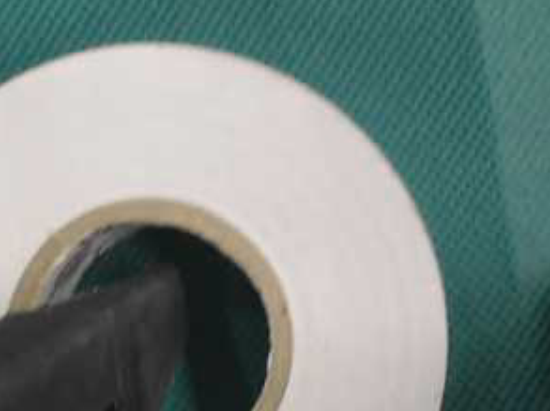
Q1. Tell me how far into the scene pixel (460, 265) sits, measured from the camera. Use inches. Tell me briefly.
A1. About 7 inches.

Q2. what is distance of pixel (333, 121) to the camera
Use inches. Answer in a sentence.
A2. That's 6 inches.

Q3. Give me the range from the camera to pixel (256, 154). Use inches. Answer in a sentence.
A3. The camera is 6 inches from pixel (256, 154).

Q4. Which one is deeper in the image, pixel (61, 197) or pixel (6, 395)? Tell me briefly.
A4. Pixel (61, 197), by depth.

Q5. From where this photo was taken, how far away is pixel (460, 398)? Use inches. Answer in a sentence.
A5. I'd say 7 inches.

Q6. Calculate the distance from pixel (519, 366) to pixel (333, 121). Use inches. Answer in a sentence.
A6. I'd say 2 inches.

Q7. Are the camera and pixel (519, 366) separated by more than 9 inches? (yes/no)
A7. No.

